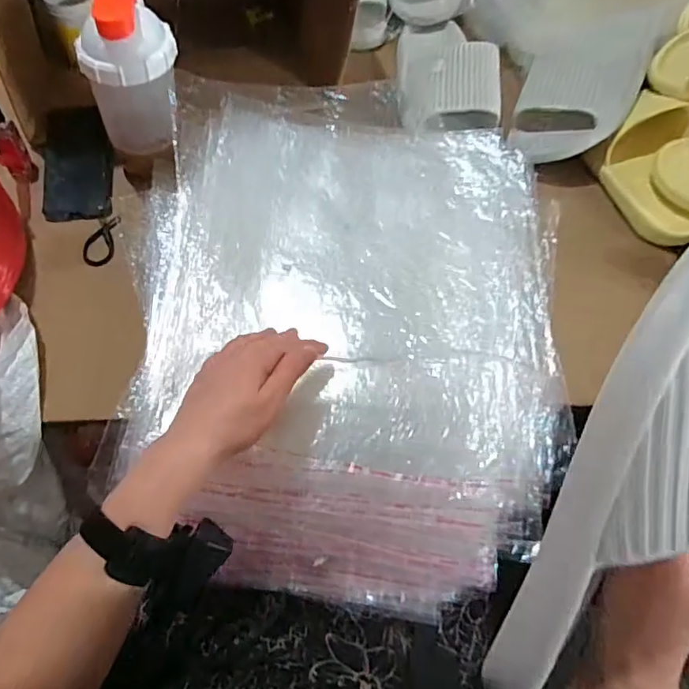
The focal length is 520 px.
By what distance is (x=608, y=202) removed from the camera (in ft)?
2.322

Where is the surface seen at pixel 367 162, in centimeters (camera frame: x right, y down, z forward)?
(1.8, -19.7, 58.7)

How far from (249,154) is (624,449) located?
18.00 inches

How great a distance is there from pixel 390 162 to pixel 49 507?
1.747 ft

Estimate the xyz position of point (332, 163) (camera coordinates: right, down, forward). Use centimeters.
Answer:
(-1.9, -19.7, 58.0)

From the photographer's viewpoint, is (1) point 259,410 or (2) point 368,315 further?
(2) point 368,315

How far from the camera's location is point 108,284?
53.4 cm

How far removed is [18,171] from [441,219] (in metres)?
0.502

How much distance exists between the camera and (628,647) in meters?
0.323

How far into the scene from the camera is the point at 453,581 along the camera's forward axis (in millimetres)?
475

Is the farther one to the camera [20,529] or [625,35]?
[625,35]

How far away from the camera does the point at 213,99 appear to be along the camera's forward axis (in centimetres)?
55.2

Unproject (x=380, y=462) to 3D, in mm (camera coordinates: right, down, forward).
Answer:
(25, 101, 453)

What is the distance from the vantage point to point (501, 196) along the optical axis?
593 millimetres

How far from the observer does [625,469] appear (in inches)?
9.51

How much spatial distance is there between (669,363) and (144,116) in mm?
515

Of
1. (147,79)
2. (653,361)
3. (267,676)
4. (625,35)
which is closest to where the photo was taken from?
(653,361)

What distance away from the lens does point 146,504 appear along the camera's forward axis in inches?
13.03

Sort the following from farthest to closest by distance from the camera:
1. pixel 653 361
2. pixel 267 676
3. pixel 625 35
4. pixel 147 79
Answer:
1. pixel 625 35
2. pixel 147 79
3. pixel 267 676
4. pixel 653 361

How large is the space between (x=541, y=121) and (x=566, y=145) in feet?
0.141

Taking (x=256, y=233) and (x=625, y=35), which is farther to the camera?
(x=625, y=35)

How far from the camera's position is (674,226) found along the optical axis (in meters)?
0.675

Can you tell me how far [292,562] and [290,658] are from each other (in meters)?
0.078
